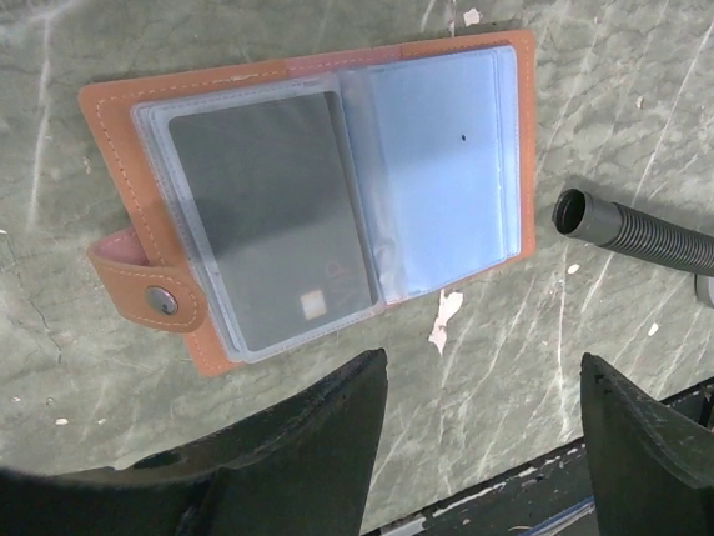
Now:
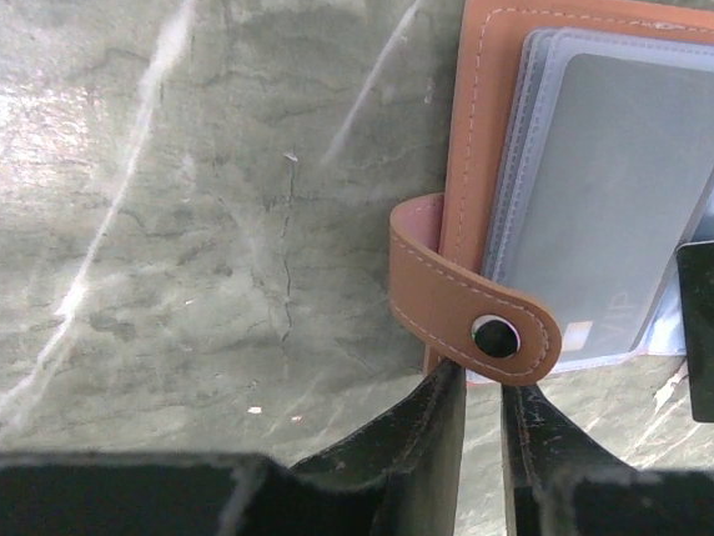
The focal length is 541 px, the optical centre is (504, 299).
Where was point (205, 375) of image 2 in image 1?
[4, 401]
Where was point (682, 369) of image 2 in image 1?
[441, 312]
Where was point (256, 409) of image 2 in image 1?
[62, 420]
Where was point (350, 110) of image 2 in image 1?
[32, 191]
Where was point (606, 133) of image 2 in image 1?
[226, 158]
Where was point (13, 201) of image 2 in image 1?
out of view
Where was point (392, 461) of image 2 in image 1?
on the gripper
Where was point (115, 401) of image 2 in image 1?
out of view
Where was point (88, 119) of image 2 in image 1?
out of view
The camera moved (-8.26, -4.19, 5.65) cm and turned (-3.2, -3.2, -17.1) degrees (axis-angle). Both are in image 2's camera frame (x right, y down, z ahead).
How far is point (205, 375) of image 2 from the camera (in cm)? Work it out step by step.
In image 1: (4, 401)
Lens distortion: small
Without the rotation = (4, 401) rotated by (3.2, 3.2, 17.1) degrees = (55, 227)
Disparity in x = 55 - 205 = -150 px
Pixels from centre = 55 - 504 = -449 px
Depth = (focal length * move right - pixels from centre * move ahead) / disparity = (541 * (-8.26) - (-449) * 5.65) / (-150) = (-4468.66 - (-2536.85)) / (-150) = -1931.81 / (-150) = 12.9 cm
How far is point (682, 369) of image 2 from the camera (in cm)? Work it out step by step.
In image 1: (441, 312)
Lens distortion: small
Without the rotation = (441, 312) rotated by (3.2, 3.2, 17.1) degrees = (474, 268)
Disparity in x = 474 - 682 = -208 px
Pixels from centre = 474 - 504 = -30 px
Depth = (focal length * move right - pixels from centre * move ahead) / disparity = (541 * (-8.26) - (-30) * 5.65) / (-208) = (-4468.66 - (-169.5)) / (-208) = -4299.16 / (-208) = 20.7 cm
